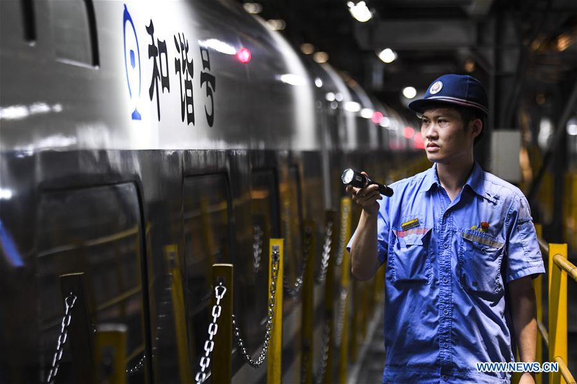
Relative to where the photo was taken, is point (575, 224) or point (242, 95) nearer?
point (242, 95)

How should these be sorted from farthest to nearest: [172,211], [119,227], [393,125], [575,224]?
[393,125] → [575,224] → [172,211] → [119,227]

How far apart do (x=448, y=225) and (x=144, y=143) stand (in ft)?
3.54

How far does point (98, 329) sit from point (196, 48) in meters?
1.53

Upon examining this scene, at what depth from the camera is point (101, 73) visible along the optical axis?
2316mm

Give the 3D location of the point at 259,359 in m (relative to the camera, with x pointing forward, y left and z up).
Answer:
(3.94, 0.14, -0.82)

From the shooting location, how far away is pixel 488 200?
278cm

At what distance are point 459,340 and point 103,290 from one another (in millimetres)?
1210

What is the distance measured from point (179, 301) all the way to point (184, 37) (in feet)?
3.48

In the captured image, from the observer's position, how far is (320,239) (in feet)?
23.5

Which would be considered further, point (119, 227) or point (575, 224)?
point (575, 224)

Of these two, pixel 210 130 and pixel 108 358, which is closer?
pixel 108 358

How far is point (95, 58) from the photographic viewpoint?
229cm

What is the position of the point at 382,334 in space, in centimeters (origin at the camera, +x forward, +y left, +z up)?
(1014, -118, -181)

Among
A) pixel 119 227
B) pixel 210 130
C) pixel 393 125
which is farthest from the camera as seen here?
pixel 393 125

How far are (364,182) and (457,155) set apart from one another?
40cm

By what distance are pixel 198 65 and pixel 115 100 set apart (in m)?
1.02

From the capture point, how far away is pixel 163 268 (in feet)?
9.25

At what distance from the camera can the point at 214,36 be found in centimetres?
375

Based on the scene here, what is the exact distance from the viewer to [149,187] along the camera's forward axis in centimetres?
272

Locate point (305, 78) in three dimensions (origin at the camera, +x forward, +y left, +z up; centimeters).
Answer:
(642, -14, 91)

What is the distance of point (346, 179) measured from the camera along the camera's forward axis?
2.57 meters

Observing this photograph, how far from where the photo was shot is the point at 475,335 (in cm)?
271
